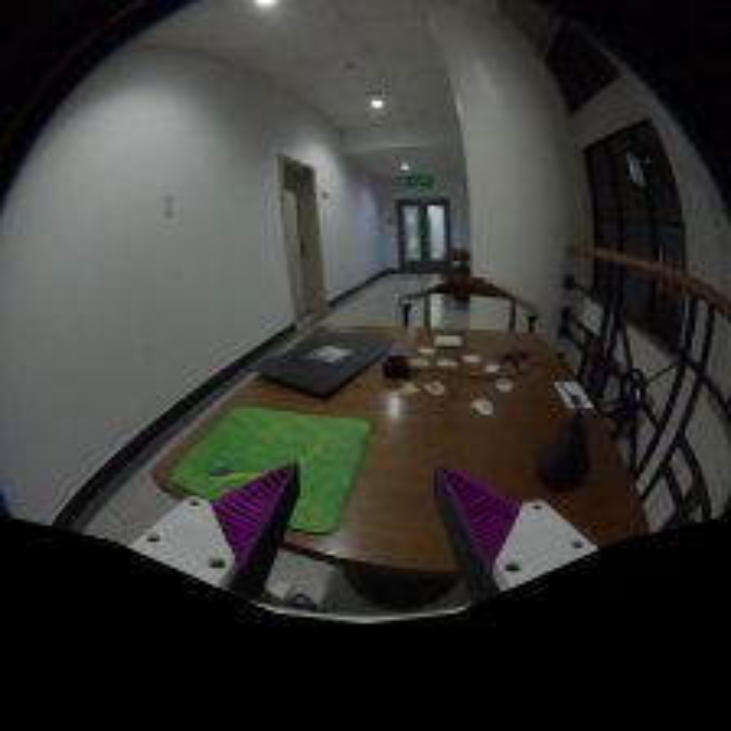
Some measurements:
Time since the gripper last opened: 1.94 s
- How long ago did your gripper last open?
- 1.94 s ago
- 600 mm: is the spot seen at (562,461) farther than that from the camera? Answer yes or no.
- no
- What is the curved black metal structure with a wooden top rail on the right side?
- A railing
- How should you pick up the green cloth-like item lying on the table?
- Pinch an edge and lift gently
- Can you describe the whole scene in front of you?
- I see a brown wooden table in a dim hallway with white walls, with a green mat, a flat dark object and various small items scattered on top. A wooden chair stands at the far end of the table, and a railing runs along the right. Farther down the corridor there are double doors under a lit green sign.
